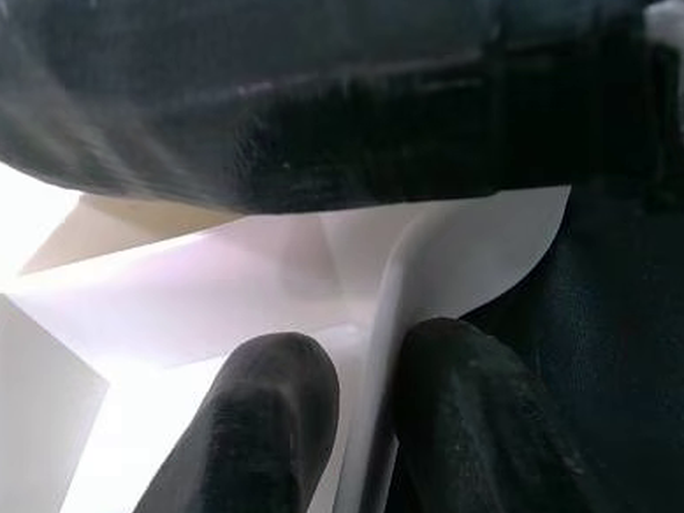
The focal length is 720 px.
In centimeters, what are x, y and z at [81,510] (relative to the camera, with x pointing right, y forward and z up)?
(-5.9, 15.6, -5.8)

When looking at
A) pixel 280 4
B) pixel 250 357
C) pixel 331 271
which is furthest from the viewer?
pixel 331 271

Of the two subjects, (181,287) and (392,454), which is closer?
(392,454)

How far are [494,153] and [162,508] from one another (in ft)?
0.139

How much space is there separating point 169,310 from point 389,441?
7.1cm

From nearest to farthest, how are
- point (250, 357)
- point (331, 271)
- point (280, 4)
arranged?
point (280, 4) → point (250, 357) → point (331, 271)

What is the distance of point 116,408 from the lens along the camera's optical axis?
0.550 ft

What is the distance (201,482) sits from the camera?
61 mm

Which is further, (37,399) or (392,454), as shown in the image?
(37,399)

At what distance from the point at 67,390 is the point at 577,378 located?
4.33 inches

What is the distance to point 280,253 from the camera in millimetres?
127

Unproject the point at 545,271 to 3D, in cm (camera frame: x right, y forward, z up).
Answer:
(4.1, 14.7, -0.3)

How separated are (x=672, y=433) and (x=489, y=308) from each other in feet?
0.132

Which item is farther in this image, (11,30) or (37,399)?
(37,399)

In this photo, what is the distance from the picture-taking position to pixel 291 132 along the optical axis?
6.1cm

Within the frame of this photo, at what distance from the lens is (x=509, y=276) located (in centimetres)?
14.3

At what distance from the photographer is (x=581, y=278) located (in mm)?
144

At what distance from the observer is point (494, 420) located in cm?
6.8

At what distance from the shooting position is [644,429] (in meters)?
0.124

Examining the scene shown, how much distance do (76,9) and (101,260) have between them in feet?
0.273

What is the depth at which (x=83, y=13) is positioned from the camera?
0.064 m

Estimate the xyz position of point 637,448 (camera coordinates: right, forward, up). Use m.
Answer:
(0.050, 0.123, -0.033)
